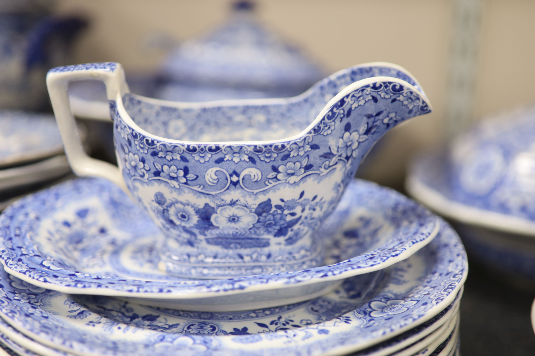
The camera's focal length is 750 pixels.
Query: depth of the blue and white sauce boat at <239, 164>
No need to be exact. Reply in plain English.
Result: The blue and white sauce boat at <239, 164> sits 34 cm from the camera.
Query: Which is farther from the spot the photo was taken from, the point at <138, 305> or the point at <99, 239>? Reply in plain English.
Result: Out of the point at <138, 305> and the point at <99, 239>, the one further from the camera is the point at <99, 239>.
Query: Nearer to camera: the point at <285, 176>, or the point at <108, 235>? Reply in plain English.
Result: Looking at the point at <285, 176> and the point at <108, 235>, what sits nearer the lens is the point at <285, 176>.
Query: Depth estimate for the sauce boat square handle, please. No need to be exact. Reply in plain English.
Result: In camera coordinates, the sauce boat square handle has a depth of 38 cm.
